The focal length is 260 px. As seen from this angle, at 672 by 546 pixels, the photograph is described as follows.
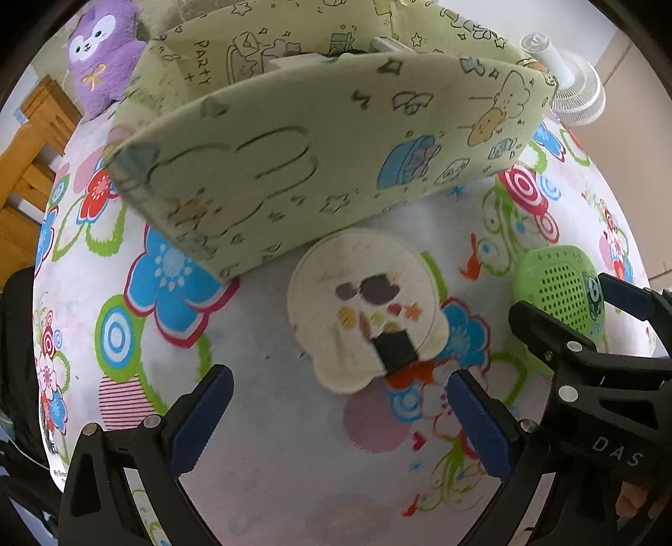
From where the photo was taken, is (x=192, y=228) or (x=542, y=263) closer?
(x=192, y=228)

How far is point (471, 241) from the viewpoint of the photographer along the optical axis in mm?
140

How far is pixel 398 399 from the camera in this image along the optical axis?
11.9 centimetres

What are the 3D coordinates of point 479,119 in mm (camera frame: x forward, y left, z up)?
(75, -57, 70)

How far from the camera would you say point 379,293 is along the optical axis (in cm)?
11.7

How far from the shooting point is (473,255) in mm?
138

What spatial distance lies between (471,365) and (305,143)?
0.426 ft

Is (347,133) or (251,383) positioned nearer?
(347,133)

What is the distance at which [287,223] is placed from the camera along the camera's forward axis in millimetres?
98

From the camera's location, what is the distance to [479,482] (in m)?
0.106

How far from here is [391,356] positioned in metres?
0.109

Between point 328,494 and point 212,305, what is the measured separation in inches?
4.66

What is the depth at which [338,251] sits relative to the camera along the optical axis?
0.407ft

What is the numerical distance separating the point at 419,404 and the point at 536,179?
20.8cm

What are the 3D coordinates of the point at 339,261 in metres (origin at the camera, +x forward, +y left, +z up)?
(0.123, 0.000, 0.015)

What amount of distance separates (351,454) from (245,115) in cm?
14.0

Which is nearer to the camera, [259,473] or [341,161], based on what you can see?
[341,161]
